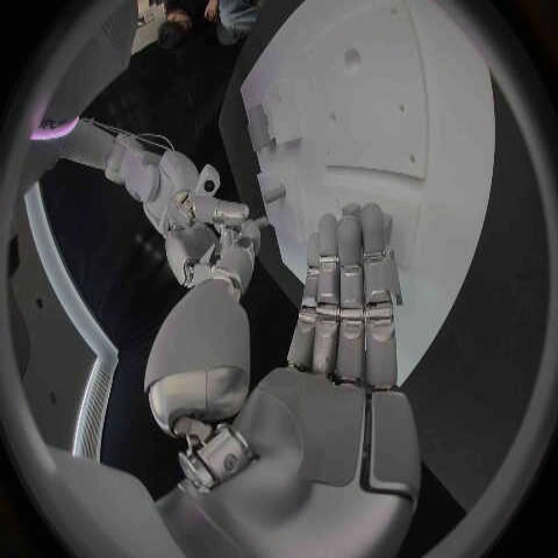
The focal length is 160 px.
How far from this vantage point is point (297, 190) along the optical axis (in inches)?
9.48

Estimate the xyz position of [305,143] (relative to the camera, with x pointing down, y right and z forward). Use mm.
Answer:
(-146, 33, 179)

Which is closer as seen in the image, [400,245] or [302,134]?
[400,245]

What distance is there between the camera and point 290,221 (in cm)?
30.7

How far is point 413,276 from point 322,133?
15.6cm

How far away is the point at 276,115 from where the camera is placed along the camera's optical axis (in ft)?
0.60

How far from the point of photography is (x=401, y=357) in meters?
0.17

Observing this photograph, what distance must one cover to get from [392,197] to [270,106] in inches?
8.08

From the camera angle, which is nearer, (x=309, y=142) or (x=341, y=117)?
(x=341, y=117)

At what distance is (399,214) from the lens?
0.11 m

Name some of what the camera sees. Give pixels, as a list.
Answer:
- board [394,105]

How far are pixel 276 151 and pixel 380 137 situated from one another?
0.21 meters

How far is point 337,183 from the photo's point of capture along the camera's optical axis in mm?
160

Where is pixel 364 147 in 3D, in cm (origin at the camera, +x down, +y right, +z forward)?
(-9.5, 7.4, 10.8)

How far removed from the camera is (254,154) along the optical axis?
351 millimetres

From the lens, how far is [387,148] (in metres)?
0.09

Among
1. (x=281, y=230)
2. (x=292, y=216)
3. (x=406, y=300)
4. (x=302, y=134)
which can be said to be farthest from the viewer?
(x=281, y=230)

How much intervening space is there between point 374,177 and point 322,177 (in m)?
0.08
